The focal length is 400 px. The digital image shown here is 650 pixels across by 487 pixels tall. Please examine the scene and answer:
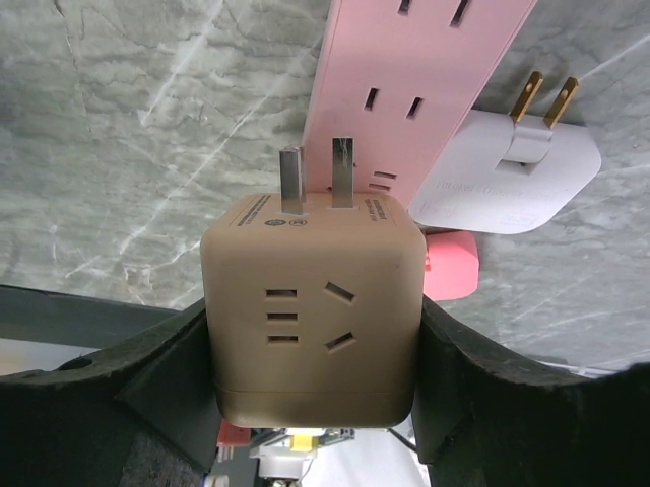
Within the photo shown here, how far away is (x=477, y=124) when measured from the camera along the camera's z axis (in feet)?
0.447

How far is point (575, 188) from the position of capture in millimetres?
156

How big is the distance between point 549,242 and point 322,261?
0.575ft

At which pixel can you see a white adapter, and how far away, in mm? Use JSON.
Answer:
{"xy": [508, 183], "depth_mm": 155}

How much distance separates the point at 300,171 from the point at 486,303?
0.226 m

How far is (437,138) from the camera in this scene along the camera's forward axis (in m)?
0.121

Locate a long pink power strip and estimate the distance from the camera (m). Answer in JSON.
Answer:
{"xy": [427, 61], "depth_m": 0.100}

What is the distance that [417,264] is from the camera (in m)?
0.097

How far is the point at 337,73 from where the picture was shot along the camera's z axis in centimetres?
10.4

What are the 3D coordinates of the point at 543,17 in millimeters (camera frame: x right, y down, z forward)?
(62, -66, 117)

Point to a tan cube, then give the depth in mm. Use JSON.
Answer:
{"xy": [313, 304], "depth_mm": 98}

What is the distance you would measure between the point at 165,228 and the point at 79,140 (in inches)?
2.59

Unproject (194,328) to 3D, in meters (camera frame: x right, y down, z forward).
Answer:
(-0.036, 0.022, 0.103)

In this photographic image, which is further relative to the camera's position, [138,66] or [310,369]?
[138,66]

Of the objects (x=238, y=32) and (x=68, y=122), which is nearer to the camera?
(x=238, y=32)

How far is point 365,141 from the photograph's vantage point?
0.123 metres

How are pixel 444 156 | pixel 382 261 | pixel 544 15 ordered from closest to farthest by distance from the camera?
pixel 382 261
pixel 544 15
pixel 444 156

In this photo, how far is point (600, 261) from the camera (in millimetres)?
235

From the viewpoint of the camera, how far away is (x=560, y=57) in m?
0.128

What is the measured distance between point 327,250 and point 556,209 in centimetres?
12.2
